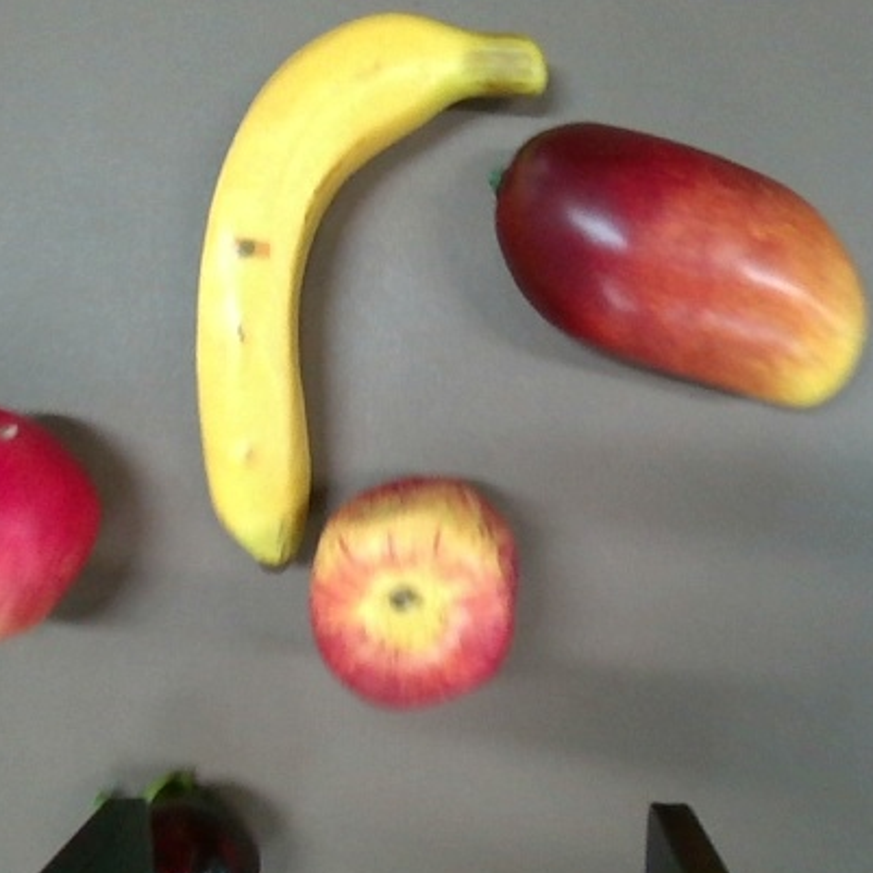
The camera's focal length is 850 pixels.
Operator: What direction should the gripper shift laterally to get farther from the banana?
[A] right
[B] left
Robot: [A] right
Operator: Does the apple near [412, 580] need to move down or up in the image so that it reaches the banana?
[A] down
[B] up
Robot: [B] up
